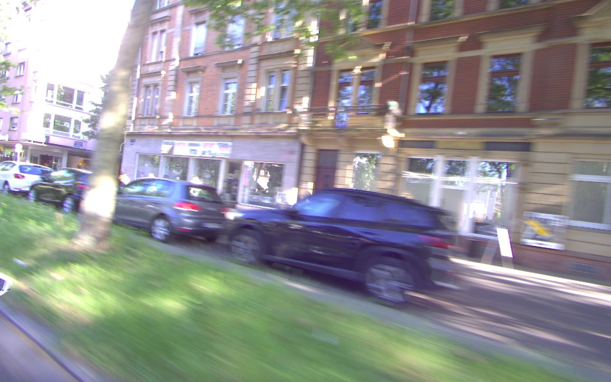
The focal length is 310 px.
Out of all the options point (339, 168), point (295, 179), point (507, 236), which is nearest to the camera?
point (507, 236)

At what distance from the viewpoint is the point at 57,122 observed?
34786 mm

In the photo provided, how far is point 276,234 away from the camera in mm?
5554

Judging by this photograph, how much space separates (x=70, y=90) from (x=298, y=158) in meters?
30.9

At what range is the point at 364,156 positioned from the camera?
13.7 m

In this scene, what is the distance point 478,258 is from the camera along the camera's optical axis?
11024 millimetres

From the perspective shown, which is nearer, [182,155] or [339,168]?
[339,168]

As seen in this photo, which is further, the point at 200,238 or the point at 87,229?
the point at 200,238

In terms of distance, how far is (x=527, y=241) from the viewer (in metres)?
10.1

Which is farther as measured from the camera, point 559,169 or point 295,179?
point 295,179

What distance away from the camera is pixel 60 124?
35086 millimetres

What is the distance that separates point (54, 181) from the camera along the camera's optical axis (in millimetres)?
10311

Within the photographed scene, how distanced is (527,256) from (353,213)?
8478mm

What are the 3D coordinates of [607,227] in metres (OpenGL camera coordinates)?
(9.15, -0.82, -9.57)

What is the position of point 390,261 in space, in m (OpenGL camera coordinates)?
(1.23, -0.87, -4.62)

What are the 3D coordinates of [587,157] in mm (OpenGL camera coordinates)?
(8707, 1248, -9727)

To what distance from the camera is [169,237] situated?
6975 mm

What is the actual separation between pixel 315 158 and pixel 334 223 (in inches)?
389

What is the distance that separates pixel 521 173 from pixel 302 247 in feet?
30.4

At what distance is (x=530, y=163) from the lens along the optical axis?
1050 cm

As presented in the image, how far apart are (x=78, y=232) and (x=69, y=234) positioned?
1.82 feet

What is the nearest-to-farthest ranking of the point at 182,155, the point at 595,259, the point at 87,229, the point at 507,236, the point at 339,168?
the point at 87,229 < the point at 595,259 < the point at 507,236 < the point at 339,168 < the point at 182,155

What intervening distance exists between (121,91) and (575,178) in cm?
1260
